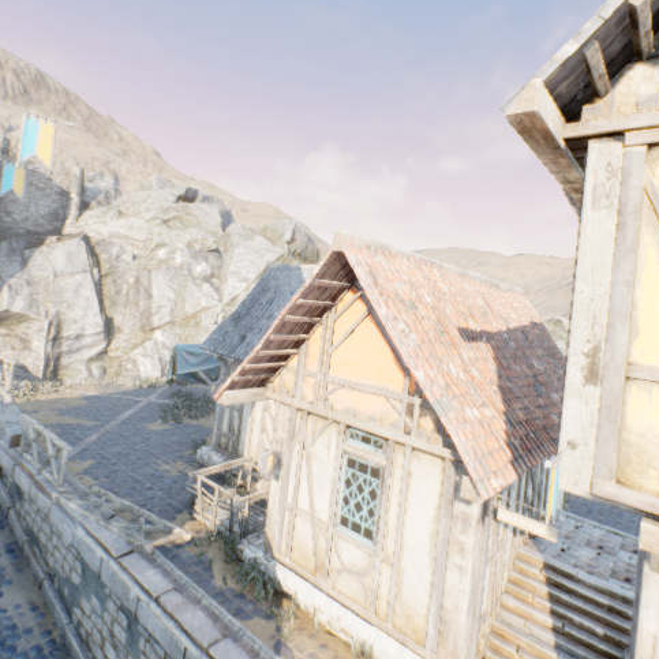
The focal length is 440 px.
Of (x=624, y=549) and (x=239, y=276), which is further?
(x=239, y=276)

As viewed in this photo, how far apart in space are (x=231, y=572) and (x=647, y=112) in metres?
9.48

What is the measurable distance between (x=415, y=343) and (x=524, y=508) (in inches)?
164

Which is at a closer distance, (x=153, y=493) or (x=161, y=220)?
(x=153, y=493)

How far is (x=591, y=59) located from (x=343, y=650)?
830 centimetres

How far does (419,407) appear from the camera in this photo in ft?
21.8

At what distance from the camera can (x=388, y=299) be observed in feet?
20.5

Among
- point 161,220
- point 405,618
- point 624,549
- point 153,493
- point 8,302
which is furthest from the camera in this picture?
point 161,220

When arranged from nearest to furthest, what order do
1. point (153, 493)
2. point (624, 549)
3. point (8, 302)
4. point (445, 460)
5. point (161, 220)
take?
point (445, 460), point (624, 549), point (153, 493), point (8, 302), point (161, 220)

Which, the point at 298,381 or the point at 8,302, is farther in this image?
the point at 8,302

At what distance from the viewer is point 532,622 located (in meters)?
7.05

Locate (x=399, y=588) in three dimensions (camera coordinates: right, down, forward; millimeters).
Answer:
(1067, 3891, 7041)

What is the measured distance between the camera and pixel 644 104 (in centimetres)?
333

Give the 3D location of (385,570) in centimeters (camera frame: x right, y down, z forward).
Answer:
(88, 372, 720)

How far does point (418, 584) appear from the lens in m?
6.83

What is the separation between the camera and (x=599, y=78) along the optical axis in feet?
10.9

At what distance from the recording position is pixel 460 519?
6.42 m

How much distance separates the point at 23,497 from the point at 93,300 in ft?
89.8

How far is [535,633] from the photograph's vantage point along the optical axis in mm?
6952

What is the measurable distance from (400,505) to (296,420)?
8.17 feet

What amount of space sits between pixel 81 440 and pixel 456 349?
12.9 meters

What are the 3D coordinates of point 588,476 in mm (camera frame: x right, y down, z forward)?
(2149, 1196, 3706)

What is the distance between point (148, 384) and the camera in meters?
23.5
